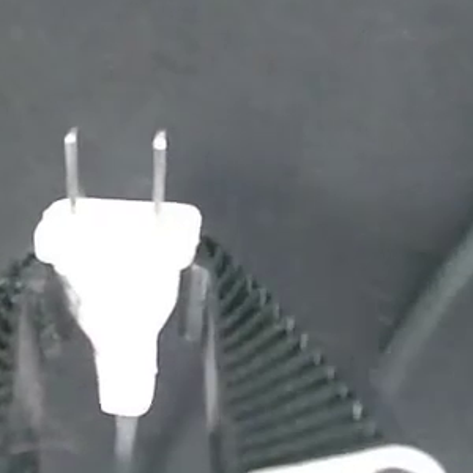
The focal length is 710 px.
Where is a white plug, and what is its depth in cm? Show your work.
Location: (119, 254)
Opposite edges: (34, 243), (178, 285)
Size in the image = √((178 − 34)² + (285 − 243)²) = 150 px
Real size ≈ 2.5 cm
Depth = focal length × real size / size in the image = 710 × 2.5 / 150 = 11.8 cm
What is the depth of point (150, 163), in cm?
16.0
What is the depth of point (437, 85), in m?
0.160
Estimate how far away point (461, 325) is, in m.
0.181
